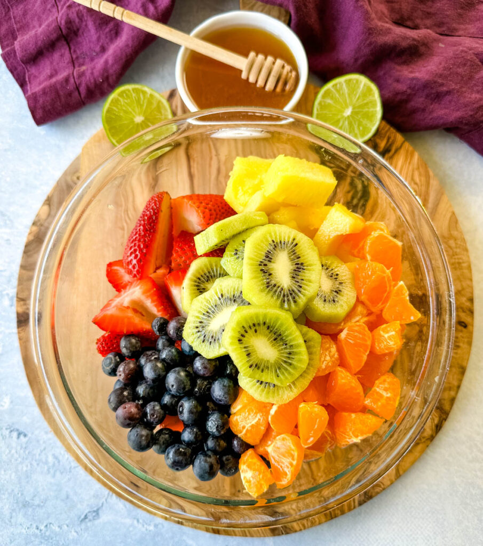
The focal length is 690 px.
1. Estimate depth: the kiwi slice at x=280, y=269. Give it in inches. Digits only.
15.1
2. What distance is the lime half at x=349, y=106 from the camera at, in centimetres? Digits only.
45.3
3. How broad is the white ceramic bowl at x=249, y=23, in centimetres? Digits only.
8.1
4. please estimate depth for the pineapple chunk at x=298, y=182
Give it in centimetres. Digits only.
38.6
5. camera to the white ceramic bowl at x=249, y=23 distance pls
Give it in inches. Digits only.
18.1
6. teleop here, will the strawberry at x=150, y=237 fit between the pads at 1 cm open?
no
